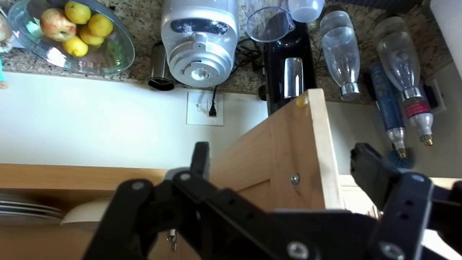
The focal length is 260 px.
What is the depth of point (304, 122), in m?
0.194
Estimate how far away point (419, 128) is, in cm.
75.5
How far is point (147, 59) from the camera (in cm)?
91.5
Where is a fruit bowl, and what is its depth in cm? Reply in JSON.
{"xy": [85, 45], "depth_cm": 78.7}
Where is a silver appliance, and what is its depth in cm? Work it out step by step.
Location: (199, 24)
Opposite edges: (164, 43), (236, 43)
Span in pixels = 236 - 164 = 72 px
Physical span ≈ 18.9 cm
Depth = focal length · physical span / span in pixels = 260 · 18.9 / 72 = 68.2 cm
